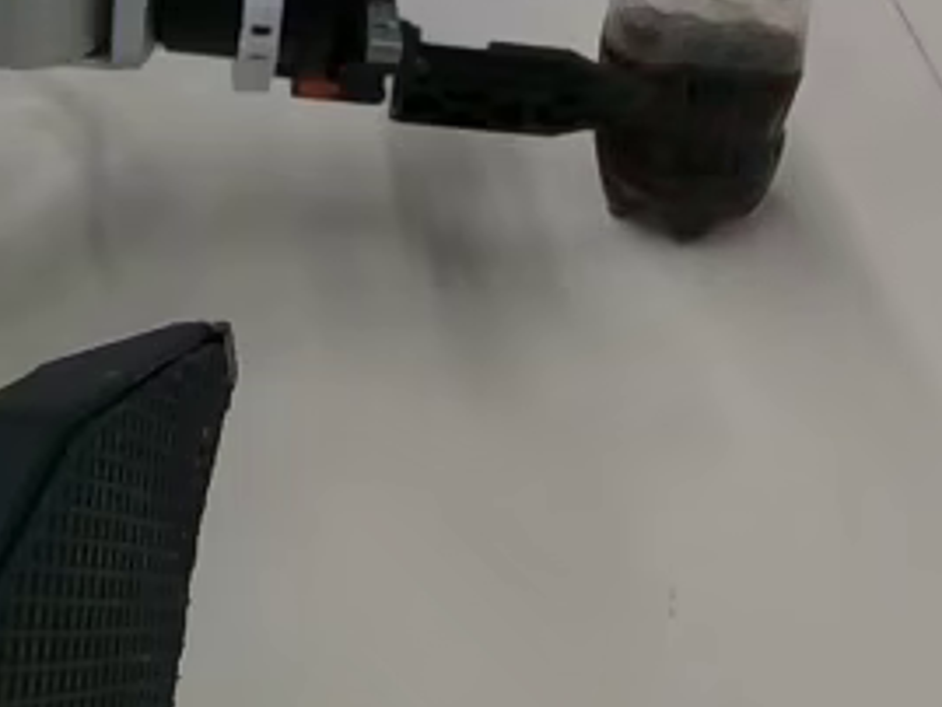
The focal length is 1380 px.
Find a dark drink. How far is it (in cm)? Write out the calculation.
Position in the image: (691, 159)
Opposite edges: (608, 123), (782, 136)
Size in the image = sqrt((782 - 608)^2 + (136 - 123)^2) = 174 px
Actual size: about 5.9 cm
Depth = focal length * actual size / size in the image = 1380 * 5.9 / 174 = 46.8 cm
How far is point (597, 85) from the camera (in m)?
0.434
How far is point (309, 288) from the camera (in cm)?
44.3
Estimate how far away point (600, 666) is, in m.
0.355
